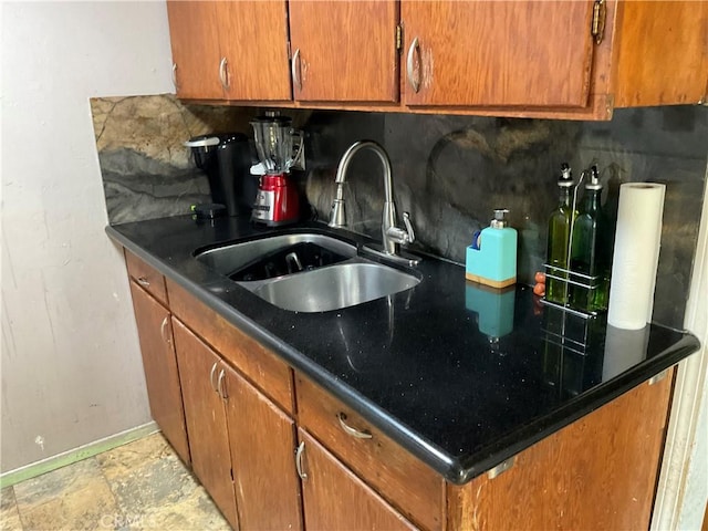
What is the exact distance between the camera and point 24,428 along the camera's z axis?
7.38 feet

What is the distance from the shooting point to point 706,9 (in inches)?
37.5

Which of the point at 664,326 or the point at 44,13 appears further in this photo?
the point at 44,13

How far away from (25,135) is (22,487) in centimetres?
136

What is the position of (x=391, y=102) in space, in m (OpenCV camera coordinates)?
(0.08, -0.36, 1.28)

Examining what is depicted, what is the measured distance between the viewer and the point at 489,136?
148cm

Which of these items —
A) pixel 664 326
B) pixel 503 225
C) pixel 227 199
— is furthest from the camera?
pixel 227 199

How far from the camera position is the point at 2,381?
216 centimetres

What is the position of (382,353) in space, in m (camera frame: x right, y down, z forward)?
(0.06, 0.18, 1.15)

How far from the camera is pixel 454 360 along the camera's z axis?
111cm

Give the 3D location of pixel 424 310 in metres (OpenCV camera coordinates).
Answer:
(0.17, 0.11, 1.37)

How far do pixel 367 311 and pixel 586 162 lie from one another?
0.60 metres

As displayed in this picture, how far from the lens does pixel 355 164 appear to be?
2.00m

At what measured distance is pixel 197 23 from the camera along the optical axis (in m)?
1.97

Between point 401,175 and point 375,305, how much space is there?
550mm

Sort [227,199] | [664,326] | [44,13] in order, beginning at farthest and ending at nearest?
1. [227,199]
2. [44,13]
3. [664,326]

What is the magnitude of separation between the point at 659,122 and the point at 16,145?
2.00m

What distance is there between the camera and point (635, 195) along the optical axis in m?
1.11

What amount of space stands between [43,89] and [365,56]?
1.36 meters

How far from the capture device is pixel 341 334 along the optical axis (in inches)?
48.8

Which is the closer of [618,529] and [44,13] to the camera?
[618,529]

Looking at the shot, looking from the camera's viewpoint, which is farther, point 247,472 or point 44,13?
point 44,13

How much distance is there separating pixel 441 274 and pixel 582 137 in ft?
1.70
